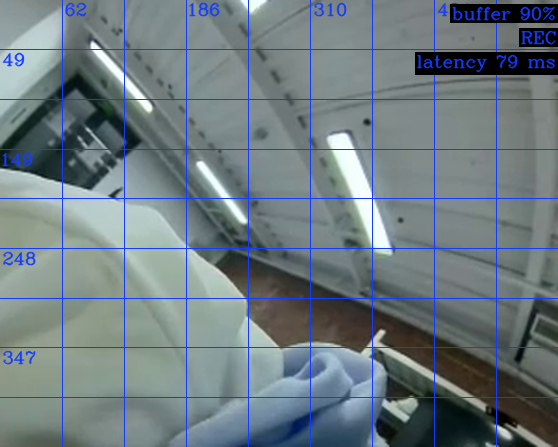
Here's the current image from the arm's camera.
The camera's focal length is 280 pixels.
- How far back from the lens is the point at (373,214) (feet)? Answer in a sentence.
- The camera is separated from the point at (373,214) by 8 ft.
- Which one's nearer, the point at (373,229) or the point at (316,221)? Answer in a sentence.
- Between the point at (373,229) and the point at (316,221), the one more in the foreground is the point at (373,229).
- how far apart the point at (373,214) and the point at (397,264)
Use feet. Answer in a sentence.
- The actual distance between the point at (373,214) and the point at (397,264) is close to 4 ft.
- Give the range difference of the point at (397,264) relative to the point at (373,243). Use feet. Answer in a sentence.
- Measured from the camera, the point at (397,264) sits behind the point at (373,243) by 2 ft.
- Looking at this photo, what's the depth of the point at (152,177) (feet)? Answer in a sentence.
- The z-distance from the camera to the point at (152,177) is 16 ft.
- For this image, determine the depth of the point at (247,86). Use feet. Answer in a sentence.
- The camera's distance to the point at (247,86) comes out to 10 ft.
